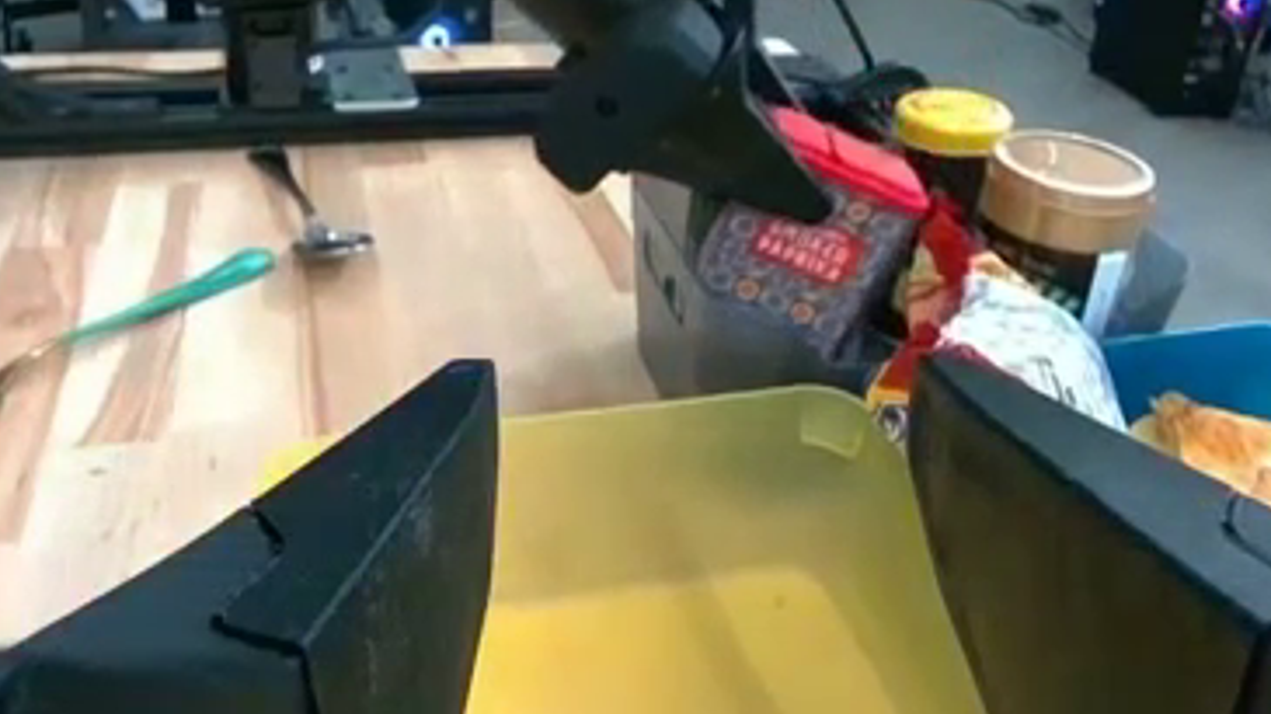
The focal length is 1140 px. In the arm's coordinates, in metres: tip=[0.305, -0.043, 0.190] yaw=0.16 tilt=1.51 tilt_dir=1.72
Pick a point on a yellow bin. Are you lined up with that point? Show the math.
Yellow bin: pixel (722, 708)
Spot straight below the gripper: below the image
Error right in the image ≈ 0.025 m
Error up in the image ≈ 0.152 m
Image right, in the arm's axes = (cos(yaw), sin(yaw)) = (cos(0.16), sin(0.16)) = (0.987, 0.159)
Image up, in the arm's axes = (-sin(yaw), cos(yaw)) = (-0.159, 0.987)
Move = error right × image right + error up × image up = 0.025 × (0.987, 0.159) + 0.152 × (-0.159, 0.987) = (0.001, 0.154) m
Goal = tip + move = (0.305, -0.043) + (0.001, 0.154) = (0.306, 0.111) m
Distance to move = √(0.001² + 0.154²) = 0.154 m
Lined up (within 0.02 m)? 0.154 ≥ 0.02, so no
